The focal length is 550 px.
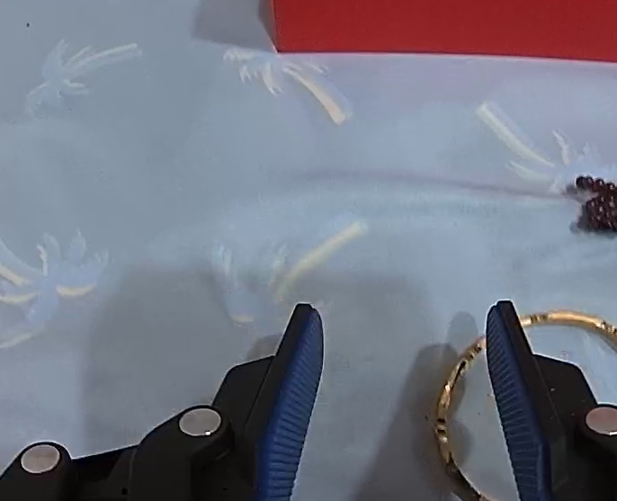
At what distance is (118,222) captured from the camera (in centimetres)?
16.7

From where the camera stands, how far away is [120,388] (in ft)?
0.465

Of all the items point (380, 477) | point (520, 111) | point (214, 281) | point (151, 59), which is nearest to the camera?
point (380, 477)

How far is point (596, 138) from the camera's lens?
17.2 cm

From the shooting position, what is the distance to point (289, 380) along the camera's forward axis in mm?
99

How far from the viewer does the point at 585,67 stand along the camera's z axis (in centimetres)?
18.9

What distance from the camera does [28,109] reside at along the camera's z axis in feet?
0.638

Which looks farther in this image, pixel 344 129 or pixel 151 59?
pixel 151 59

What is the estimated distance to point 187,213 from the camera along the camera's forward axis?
167 mm

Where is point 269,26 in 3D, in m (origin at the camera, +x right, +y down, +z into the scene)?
(-0.018, -0.088, 0.209)

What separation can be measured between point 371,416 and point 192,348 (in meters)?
0.050

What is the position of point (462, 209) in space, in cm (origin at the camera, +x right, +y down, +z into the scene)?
(4.6, -1.2, 16.2)

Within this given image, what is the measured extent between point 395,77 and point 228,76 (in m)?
0.062

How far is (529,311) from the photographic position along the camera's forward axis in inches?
5.68

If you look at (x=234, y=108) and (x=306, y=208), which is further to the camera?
(x=234, y=108)

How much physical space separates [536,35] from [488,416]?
0.139m

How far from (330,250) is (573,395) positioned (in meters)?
0.087
